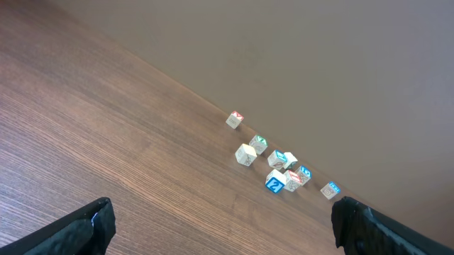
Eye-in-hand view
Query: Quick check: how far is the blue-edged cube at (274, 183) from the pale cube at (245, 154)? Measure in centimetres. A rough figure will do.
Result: ~8 centimetres
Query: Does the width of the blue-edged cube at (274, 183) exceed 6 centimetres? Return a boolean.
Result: false
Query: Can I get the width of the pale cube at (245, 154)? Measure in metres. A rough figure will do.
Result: ~0.04 metres
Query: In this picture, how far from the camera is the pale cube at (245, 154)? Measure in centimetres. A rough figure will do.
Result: ~46 centimetres
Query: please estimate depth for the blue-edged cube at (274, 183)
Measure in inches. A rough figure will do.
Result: ~18 inches
